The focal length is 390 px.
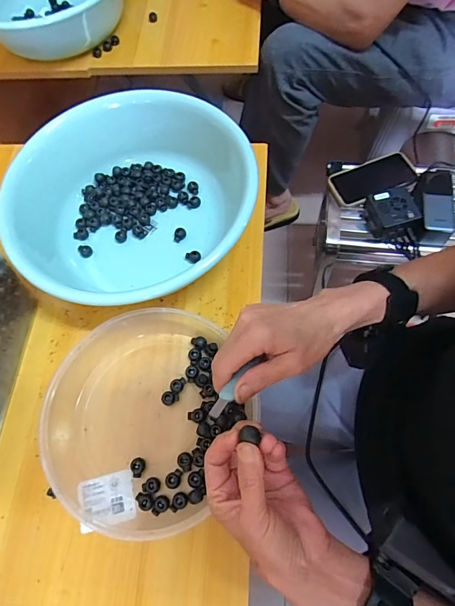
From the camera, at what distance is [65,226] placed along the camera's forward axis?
1.763ft

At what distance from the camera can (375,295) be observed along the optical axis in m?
0.348

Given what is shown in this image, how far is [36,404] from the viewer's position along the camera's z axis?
0.466 m

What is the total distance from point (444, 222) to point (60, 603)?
0.746m

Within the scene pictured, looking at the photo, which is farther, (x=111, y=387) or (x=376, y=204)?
(x=376, y=204)

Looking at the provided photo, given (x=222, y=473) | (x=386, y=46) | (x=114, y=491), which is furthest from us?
(x=386, y=46)

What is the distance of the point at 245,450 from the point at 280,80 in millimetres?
648

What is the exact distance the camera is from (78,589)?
0.381 metres

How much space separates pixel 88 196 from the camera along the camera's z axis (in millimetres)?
563

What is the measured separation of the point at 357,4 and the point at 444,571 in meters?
0.734

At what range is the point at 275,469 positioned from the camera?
0.304 meters

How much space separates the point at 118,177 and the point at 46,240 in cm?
14.7

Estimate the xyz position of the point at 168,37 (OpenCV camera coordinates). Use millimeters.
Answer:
(-109, -495, 730)

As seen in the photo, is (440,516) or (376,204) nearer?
(440,516)

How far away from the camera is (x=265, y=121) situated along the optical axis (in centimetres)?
75.3

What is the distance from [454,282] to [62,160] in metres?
0.494

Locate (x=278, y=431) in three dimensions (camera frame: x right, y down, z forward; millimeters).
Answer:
(67, 170, 517)

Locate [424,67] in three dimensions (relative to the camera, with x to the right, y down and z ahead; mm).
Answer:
(355, -425, 704)

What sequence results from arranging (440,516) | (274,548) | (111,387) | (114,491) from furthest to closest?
(111,387) → (114,491) → (440,516) → (274,548)

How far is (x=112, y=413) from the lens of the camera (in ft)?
1.474

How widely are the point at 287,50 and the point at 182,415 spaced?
1.986 feet

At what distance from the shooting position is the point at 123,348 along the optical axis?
0.483 m

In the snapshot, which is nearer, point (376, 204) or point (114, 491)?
point (114, 491)
